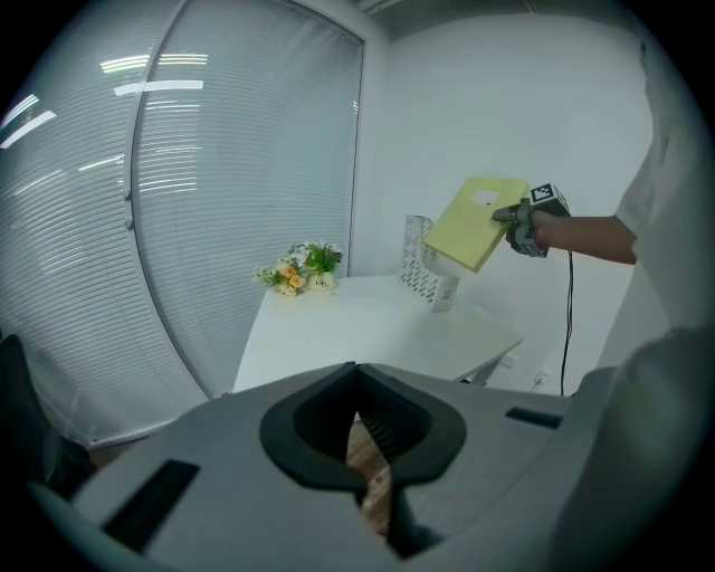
the spot at (373, 184) range from camera (cm)	104.5
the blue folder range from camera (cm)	no blue folder visible
camera-to-file holder near (425, 263) distance (cm)	61.3
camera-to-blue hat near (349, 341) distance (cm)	not visible
